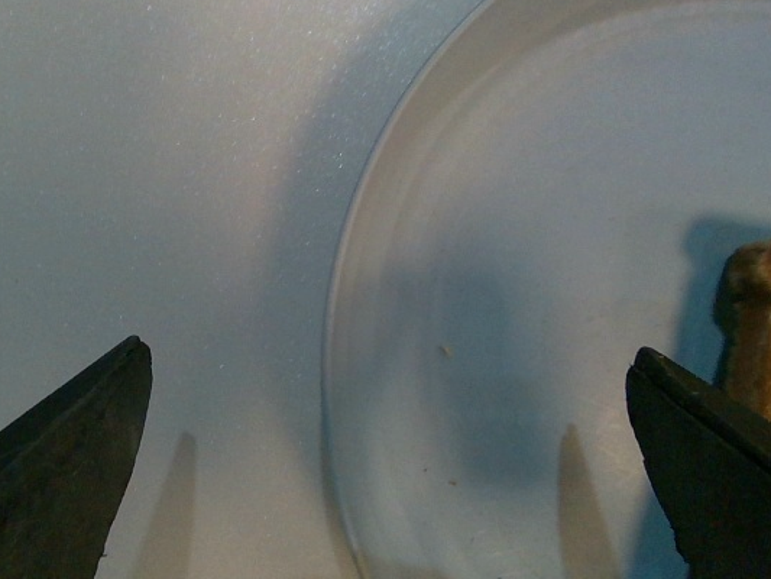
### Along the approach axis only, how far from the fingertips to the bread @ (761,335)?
Roughly 1.3 cm

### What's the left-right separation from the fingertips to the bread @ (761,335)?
Right by 7.7 cm

